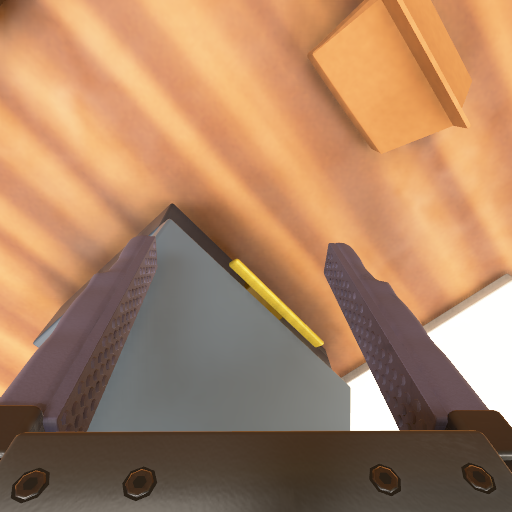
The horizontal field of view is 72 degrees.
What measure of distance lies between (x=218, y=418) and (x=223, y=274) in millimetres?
87

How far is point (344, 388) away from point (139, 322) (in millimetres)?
183

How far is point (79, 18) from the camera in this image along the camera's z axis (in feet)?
0.698

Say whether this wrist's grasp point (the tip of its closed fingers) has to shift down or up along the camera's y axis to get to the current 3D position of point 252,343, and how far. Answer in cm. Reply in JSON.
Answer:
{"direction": "down", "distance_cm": 5.6}

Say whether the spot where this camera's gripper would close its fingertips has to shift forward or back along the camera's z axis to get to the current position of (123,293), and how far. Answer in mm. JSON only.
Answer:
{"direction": "back", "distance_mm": 52}

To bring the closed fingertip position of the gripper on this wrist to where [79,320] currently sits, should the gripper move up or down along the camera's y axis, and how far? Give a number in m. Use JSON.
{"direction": "down", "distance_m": 0.019}

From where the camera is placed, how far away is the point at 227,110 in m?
0.240

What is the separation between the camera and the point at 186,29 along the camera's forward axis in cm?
21.8

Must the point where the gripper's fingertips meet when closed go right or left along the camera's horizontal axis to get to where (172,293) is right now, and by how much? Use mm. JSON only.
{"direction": "left", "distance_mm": 39}

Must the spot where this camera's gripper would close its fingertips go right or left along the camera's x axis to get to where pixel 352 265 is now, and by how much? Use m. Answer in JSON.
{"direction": "right", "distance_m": 0.047}

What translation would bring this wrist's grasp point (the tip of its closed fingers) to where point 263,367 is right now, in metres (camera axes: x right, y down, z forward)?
(0.011, 0.070, 0.051)

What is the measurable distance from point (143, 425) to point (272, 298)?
0.403 feet

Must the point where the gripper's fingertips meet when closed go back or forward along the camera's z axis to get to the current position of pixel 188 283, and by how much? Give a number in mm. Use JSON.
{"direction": "forward", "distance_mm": 34}

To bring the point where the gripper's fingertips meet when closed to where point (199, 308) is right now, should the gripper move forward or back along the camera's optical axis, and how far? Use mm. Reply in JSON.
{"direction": "forward", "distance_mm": 32}

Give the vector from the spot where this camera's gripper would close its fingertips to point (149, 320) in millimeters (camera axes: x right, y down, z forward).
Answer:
(-46, 32, 4)

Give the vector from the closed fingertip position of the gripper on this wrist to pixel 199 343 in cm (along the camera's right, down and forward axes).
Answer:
(-2.4, 4.8, 2.1)

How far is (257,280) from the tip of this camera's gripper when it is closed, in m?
0.075

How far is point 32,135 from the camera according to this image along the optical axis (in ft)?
0.790

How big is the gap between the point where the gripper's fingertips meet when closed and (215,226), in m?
0.114

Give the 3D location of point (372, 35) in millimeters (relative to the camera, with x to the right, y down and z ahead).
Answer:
(61, -116, 183)
